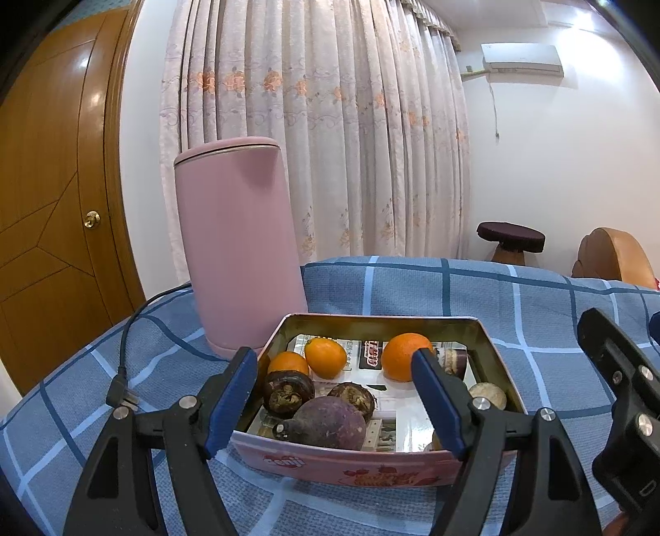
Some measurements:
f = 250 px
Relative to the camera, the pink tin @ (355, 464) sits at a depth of 11.7 centimeters.
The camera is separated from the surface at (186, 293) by 38.8 centimeters.
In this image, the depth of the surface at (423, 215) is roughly 164.1 centimeters.
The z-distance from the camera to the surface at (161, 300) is 36.2 centimeters.
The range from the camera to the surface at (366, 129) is 115.3 centimeters.
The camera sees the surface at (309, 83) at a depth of 91.1 centimeters.
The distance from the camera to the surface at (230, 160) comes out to 19.5 centimeters.
